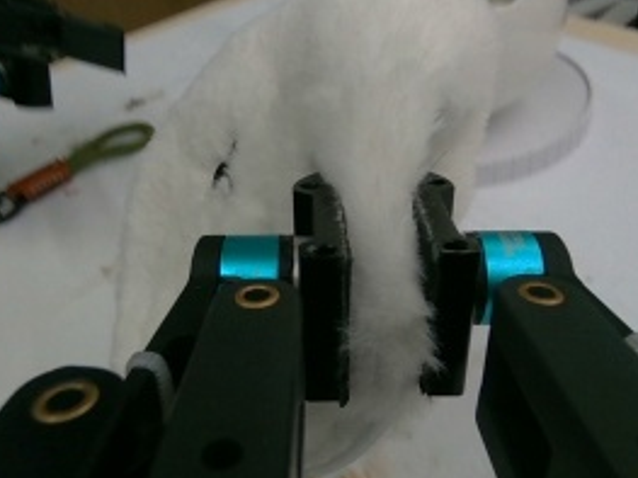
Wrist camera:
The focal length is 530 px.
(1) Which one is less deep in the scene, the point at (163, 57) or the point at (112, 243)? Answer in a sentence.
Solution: Out of the point at (163, 57) and the point at (112, 243), closest to the camera is the point at (112, 243).
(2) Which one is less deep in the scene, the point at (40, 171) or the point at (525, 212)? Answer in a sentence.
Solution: Out of the point at (40, 171) and the point at (525, 212), closest to the camera is the point at (525, 212).
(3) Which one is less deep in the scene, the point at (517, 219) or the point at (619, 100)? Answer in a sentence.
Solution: Out of the point at (517, 219) and the point at (619, 100), closest to the camera is the point at (517, 219).
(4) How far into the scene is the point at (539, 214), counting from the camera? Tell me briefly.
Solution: The point at (539, 214) sits 25.8 cm from the camera.
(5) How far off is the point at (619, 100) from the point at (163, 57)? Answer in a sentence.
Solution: The segment joining the point at (163, 57) and the point at (619, 100) has a length of 38.2 cm.
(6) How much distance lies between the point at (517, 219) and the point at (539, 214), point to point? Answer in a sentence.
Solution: Measured point to point, the point at (517, 219) and the point at (539, 214) are 1.1 cm apart.
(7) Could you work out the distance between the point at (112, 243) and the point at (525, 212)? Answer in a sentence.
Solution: The segment joining the point at (112, 243) and the point at (525, 212) has a length of 22.1 cm.
